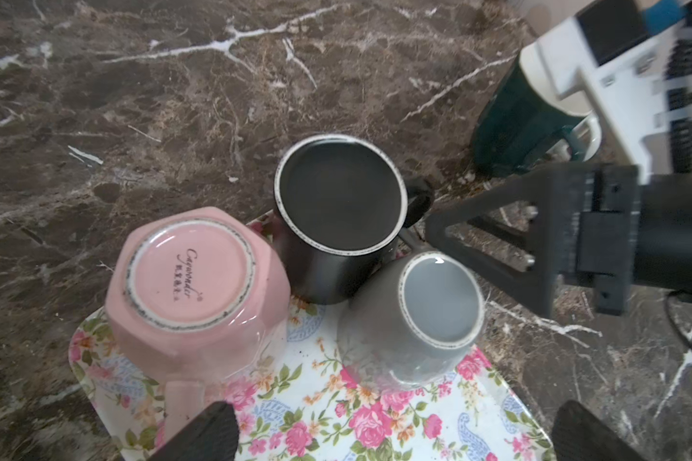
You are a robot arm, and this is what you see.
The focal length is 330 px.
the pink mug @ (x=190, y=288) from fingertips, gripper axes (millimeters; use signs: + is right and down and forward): (-84, -9, +52)
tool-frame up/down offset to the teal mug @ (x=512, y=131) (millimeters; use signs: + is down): -31
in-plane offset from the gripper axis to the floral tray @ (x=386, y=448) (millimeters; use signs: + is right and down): (-3, +142)
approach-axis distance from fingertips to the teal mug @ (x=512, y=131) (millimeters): 265
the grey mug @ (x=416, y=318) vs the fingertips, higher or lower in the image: higher
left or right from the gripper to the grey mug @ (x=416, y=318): right
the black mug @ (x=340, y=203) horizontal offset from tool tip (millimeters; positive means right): -29
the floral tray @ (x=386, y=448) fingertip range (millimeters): 164
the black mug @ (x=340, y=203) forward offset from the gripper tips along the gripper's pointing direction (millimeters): 118
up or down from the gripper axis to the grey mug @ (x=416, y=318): down
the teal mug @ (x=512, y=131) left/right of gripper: right
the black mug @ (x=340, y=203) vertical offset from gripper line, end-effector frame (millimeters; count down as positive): -19
